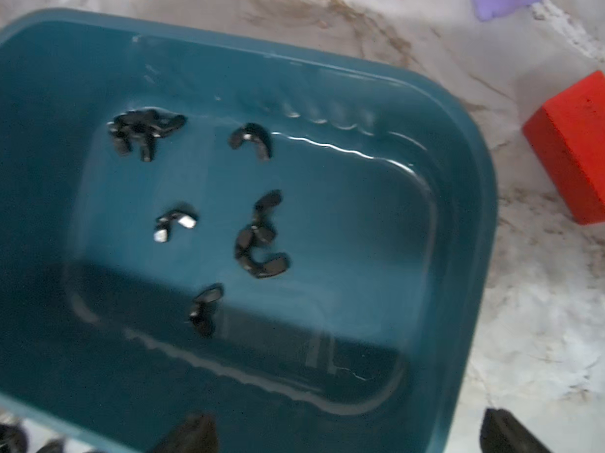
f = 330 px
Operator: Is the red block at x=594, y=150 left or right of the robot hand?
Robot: Right for the red block at x=594, y=150.
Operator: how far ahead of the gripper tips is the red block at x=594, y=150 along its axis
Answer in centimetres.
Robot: Estimated 8.4 cm.
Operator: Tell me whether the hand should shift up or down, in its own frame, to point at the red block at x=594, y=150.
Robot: It's up in the gripper's frame.
